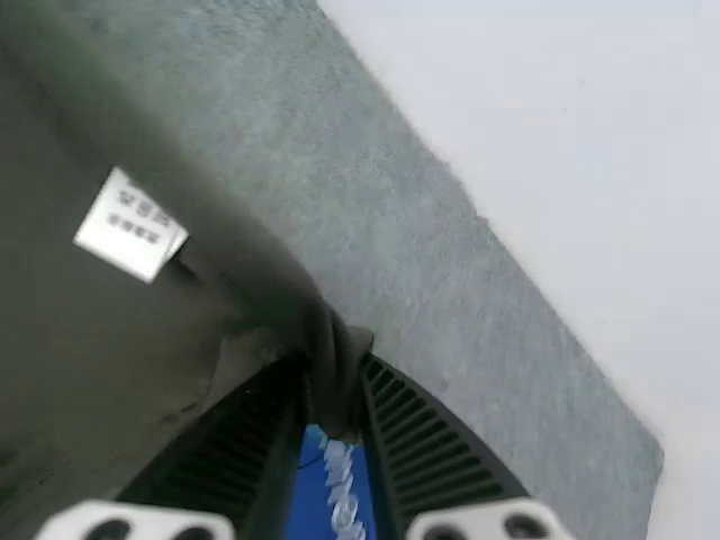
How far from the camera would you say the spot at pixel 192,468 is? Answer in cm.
8.5 centimeters
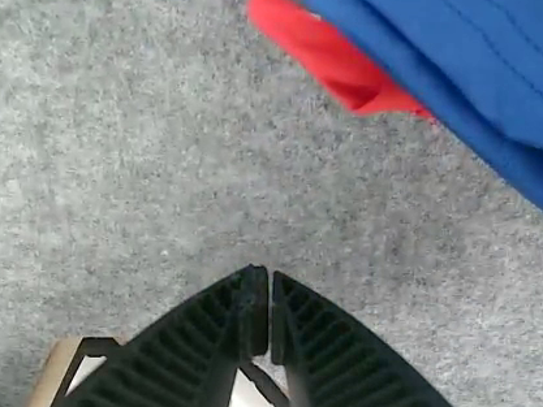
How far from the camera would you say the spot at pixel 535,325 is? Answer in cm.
23.7 centimeters
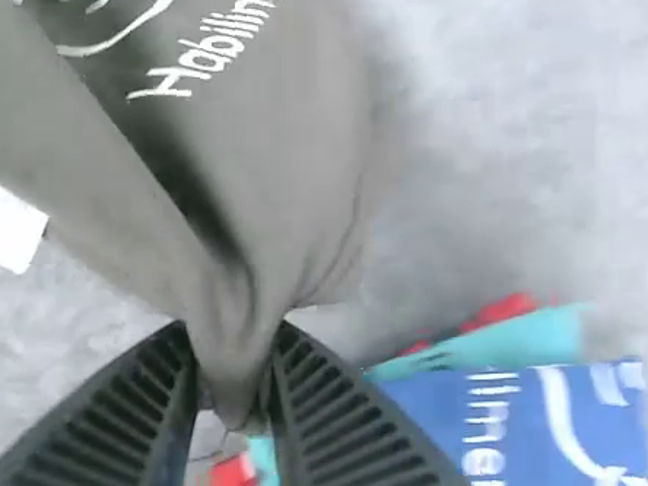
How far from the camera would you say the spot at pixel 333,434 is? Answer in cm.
9.8 centimeters
